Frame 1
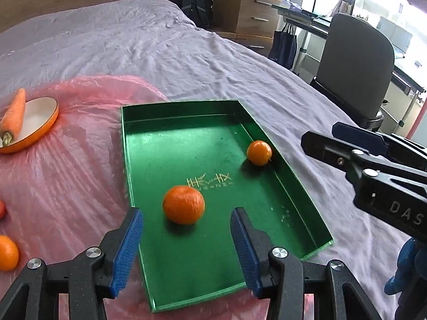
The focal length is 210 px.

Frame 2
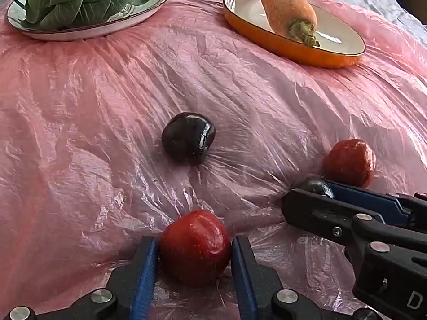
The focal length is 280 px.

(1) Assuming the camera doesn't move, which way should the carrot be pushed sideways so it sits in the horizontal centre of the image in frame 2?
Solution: Left.
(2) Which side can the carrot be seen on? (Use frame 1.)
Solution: Left.
